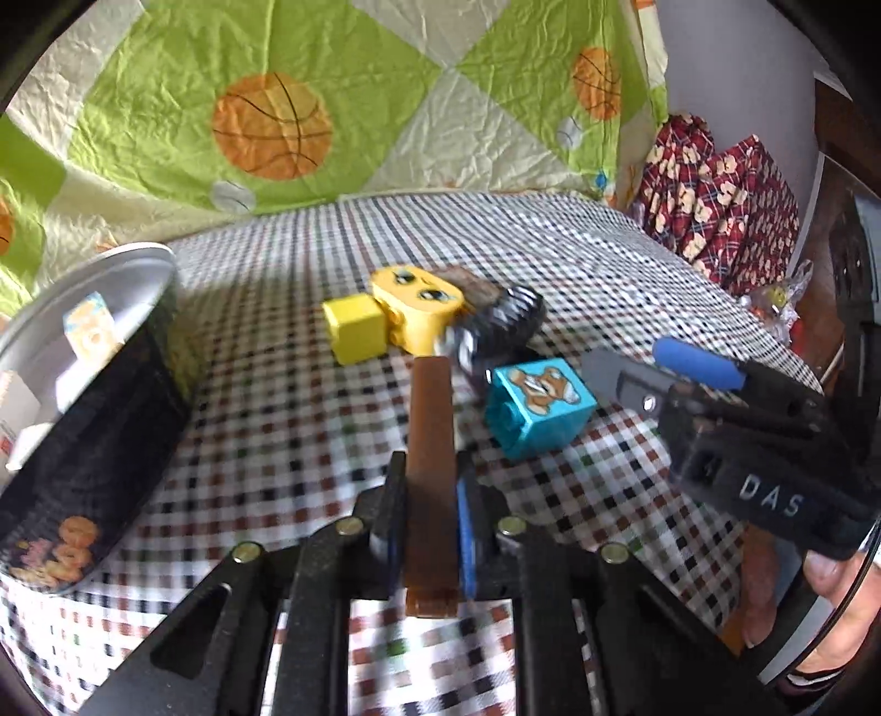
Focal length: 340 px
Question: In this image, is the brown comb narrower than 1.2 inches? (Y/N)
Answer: Y.

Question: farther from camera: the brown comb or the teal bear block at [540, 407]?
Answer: The teal bear block.

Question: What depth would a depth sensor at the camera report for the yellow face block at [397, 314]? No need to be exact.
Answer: About 7 inches.

